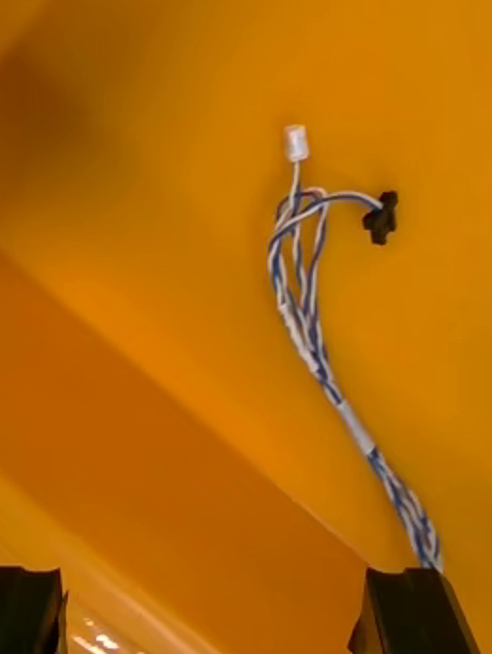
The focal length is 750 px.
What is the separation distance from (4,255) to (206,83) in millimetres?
81

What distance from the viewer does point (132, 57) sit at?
0.19 m

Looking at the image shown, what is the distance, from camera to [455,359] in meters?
0.22

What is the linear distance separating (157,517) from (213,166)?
9.6cm

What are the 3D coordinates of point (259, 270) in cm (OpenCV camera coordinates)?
(0.4, -1.7, 21.5)

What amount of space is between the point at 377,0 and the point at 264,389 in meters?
0.12

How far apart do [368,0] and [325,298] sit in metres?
0.08

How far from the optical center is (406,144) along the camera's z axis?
193mm

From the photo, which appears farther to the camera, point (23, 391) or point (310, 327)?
point (310, 327)

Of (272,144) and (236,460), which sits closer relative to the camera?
(272,144)

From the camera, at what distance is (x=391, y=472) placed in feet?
0.78

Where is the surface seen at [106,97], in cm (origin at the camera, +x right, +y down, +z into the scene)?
(-3.8, -6.3, 19.6)

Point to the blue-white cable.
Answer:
(313, 332)

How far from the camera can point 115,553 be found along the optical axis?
0.619 feet

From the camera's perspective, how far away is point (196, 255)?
215 mm

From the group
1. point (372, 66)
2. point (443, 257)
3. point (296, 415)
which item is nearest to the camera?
point (372, 66)

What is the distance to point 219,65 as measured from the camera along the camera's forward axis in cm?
18.9

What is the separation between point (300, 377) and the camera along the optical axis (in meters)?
0.23
